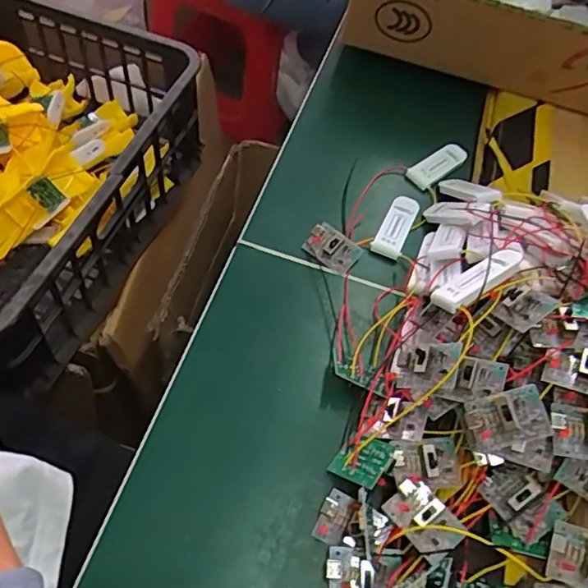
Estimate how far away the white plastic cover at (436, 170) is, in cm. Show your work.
Opposite edges: (412, 183), (461, 147)
True size ≈ 4.9 cm
Apparent size = √((461 - 412)² + (183 - 147)²) = 61 px
Focal length ≈ 570 px
Depth = focal length × true size / apparent size = 570 × 4.9 / 61 = 45.8 cm
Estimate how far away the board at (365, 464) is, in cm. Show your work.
Opposite edges: (338, 450), (385, 472)
True size ≈ 2.7 cm
Apparent size = √((385 - 338)² + (472 - 450)²) = 52 px
Depth = focal length × true size / apparent size = 570 × 2.7 / 52 = 29.6 cm
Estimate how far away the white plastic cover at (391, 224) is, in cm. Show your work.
Opposite edges: (407, 197), (382, 256)
True size ≈ 4.6 cm
Apparent size = √((407 - 382)² + (256 - 197)²) = 64 px
Depth = focal length × true size / apparent size = 570 × 4.6 / 64 = 41.0 cm
